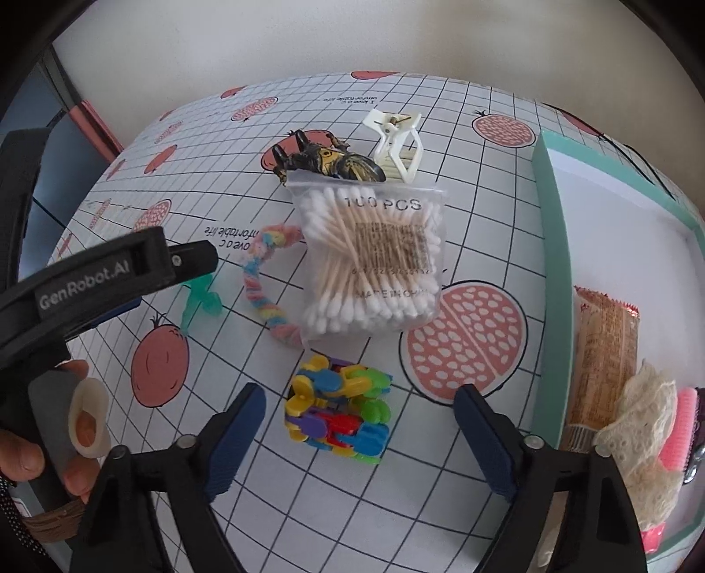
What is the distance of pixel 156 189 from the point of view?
0.25 m

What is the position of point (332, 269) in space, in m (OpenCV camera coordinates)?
(-0.011, -0.017, 0.113)

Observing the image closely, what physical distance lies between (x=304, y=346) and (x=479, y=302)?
93 millimetres

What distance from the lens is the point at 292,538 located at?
100mm

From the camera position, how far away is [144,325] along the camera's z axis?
0.547 ft

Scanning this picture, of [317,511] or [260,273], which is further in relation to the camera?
[260,273]

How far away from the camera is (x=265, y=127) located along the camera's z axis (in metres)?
0.24

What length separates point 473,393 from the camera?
9.8 cm

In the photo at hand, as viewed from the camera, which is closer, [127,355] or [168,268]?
[168,268]

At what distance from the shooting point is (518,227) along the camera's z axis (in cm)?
14.4

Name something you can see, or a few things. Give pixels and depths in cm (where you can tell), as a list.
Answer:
- pastel twisted rope [253, 284]
- orange snack packet [604, 352]
- teal-rimmed white tray [551, 273]: 12.0 cm

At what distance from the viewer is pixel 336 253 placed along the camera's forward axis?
0.375 ft

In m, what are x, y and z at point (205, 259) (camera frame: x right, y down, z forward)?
(-0.081, -0.027, 0.127)

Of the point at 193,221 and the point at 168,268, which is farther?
the point at 193,221

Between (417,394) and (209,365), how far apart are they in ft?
0.39

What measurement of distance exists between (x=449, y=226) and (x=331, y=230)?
0.08m

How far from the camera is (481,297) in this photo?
132 millimetres

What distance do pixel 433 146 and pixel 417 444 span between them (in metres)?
0.21
